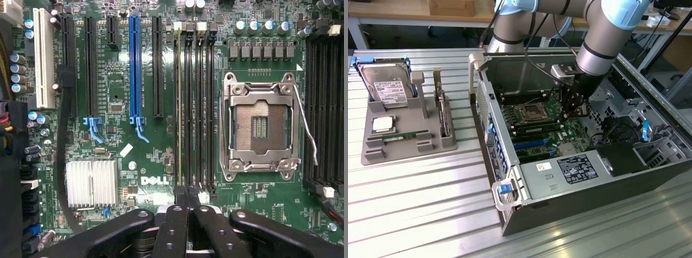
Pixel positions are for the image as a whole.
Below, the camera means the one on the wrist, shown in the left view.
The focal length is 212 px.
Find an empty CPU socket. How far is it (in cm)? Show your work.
Position in the image: (261, 126)
Edge pixels: (259, 82), (259, 171)
Span in pixels = 171 − 82 = 89 px
True span ≈ 8.3 cm
Depth = focal length × true span / span in pixels = 212 × 8.3 / 89 = 19.8 cm
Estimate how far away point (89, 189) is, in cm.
19.4
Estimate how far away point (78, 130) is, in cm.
20.0
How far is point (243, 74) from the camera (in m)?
0.198
